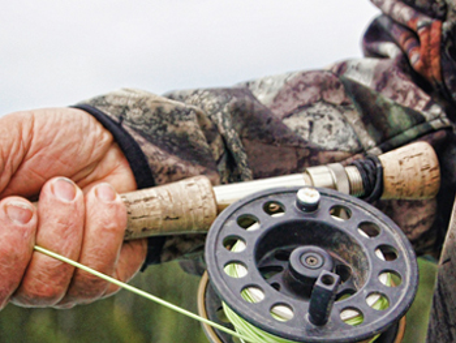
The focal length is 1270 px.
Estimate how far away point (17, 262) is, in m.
0.58
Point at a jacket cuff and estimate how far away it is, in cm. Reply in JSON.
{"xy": [134, 164], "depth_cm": 63.5}
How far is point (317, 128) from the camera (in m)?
0.66
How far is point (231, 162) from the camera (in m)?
0.67
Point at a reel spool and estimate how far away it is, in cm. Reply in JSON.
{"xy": [308, 284], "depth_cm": 54.5}
